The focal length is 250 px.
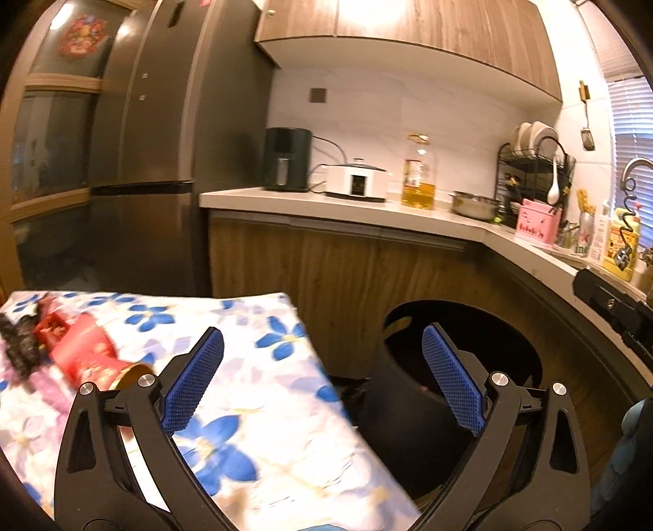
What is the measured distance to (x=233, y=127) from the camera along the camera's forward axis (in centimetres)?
90.2

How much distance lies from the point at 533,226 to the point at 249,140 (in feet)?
4.066

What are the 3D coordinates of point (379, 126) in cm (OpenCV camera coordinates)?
(28.9, -69.6, 114.2)

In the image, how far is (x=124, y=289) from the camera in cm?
87.8

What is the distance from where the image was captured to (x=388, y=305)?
82.7 centimetres

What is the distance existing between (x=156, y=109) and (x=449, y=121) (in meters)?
1.361

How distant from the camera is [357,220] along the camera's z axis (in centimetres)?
74.1

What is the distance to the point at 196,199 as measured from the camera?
0.785 meters

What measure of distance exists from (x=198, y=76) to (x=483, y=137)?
1.386 metres

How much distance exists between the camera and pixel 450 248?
73.2 cm

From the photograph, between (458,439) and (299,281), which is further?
(299,281)

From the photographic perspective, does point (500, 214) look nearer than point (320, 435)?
No

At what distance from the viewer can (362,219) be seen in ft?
2.423

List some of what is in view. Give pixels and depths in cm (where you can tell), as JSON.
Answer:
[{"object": "red wrapper", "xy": [51, 325]}, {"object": "red paper cup", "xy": [92, 360]}, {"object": "black bin", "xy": [412, 413], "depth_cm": 18.9}, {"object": "dark scrap", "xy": [16, 347]}, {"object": "flowered cloth", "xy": [253, 409], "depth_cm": 22.4}]

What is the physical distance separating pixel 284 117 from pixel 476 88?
109.7 cm

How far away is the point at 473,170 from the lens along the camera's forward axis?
111.7 centimetres

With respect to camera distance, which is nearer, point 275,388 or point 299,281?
point 275,388

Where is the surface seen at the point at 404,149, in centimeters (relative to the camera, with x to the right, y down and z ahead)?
(41.8, -57.3, 115.6)
